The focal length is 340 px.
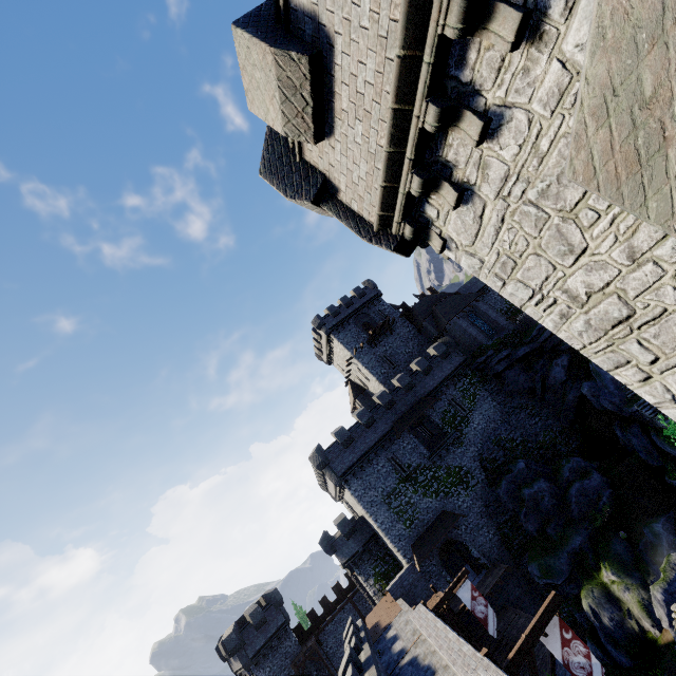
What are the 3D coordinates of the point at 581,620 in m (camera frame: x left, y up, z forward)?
(-17.04, -19.78, 23.66)

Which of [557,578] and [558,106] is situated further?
[557,578]

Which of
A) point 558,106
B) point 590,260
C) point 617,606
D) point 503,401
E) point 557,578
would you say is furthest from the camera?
point 503,401

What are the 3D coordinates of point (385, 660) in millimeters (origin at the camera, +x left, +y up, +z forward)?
(-2846, -19541, 20469)

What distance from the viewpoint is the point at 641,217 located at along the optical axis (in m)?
1.88

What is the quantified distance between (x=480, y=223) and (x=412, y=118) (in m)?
1.80

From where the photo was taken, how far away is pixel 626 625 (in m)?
21.1

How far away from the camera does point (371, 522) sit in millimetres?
31812

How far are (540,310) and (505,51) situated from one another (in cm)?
340

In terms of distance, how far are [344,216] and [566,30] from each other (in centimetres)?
430

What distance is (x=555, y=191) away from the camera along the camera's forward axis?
4105 millimetres

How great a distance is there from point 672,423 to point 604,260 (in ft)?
41.9

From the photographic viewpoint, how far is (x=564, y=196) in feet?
13.3

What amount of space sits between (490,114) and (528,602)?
37106mm

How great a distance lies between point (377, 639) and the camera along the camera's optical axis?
80.0ft

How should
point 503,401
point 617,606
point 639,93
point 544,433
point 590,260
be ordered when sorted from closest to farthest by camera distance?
point 639,93
point 590,260
point 617,606
point 544,433
point 503,401

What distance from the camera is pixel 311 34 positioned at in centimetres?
510

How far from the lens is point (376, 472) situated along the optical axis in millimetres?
33156

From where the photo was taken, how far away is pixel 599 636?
22.3m

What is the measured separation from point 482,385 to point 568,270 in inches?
1421

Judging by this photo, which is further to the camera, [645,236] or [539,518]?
[539,518]

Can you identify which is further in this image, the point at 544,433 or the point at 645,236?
the point at 544,433

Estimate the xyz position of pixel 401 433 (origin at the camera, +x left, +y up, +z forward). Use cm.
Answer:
(-663, -992, 3506)
